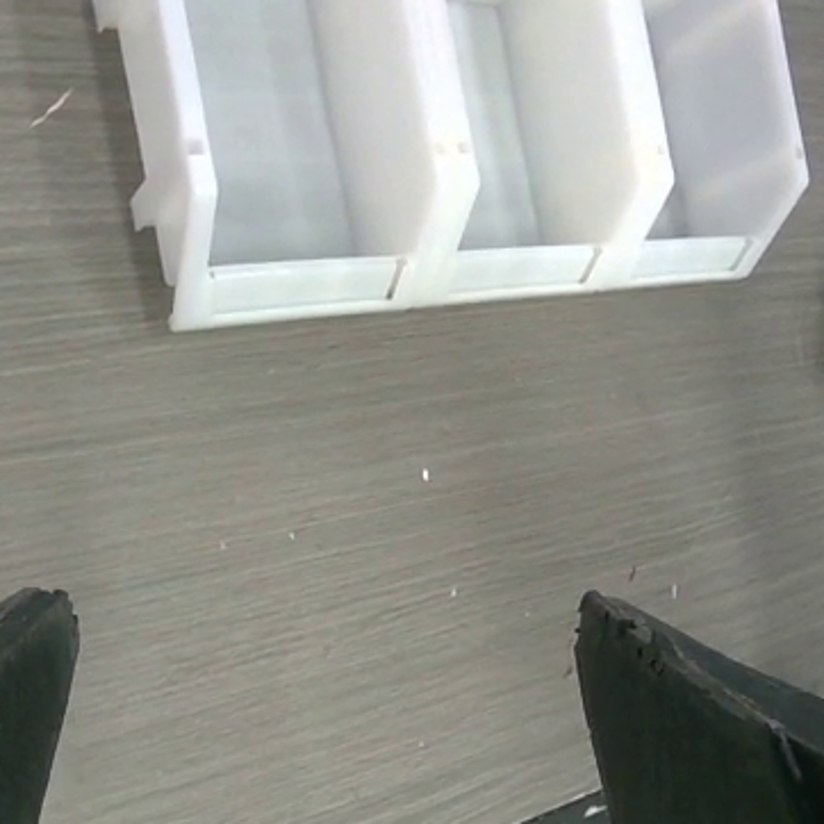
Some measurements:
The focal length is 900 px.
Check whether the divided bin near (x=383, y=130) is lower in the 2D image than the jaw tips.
no

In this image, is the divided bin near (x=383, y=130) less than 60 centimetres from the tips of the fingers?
yes

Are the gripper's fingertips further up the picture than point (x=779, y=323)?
no

